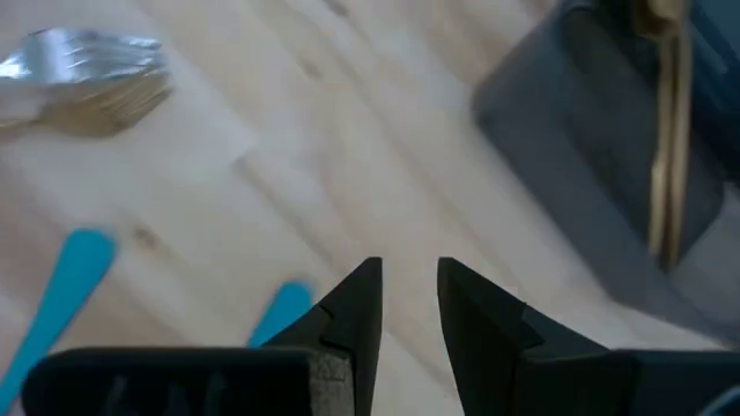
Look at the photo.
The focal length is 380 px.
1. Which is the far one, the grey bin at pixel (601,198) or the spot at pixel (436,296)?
The spot at pixel (436,296)
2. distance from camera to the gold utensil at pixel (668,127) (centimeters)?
19cm
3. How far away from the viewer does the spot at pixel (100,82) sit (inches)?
6in
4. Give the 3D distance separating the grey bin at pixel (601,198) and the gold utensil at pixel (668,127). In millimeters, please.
63mm
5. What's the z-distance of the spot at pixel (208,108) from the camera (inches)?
7in
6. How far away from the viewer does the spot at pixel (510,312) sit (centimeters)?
7cm
